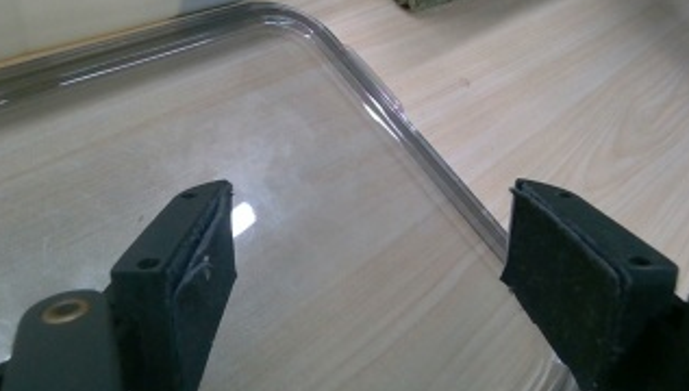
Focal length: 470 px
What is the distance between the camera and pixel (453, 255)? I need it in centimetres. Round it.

19 centimetres, roughly.

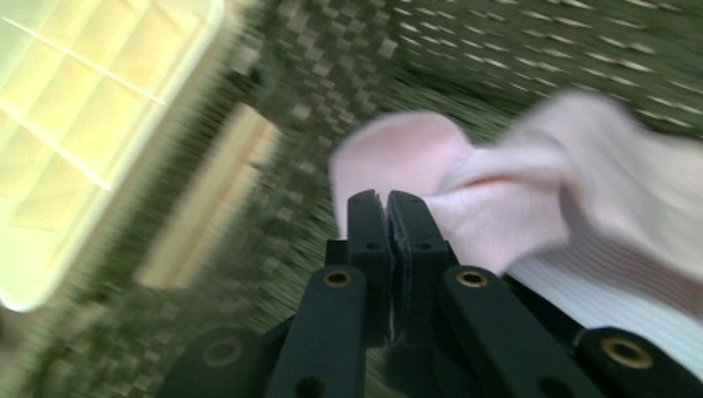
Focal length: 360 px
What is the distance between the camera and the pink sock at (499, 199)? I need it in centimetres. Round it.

13 centimetres, roughly.

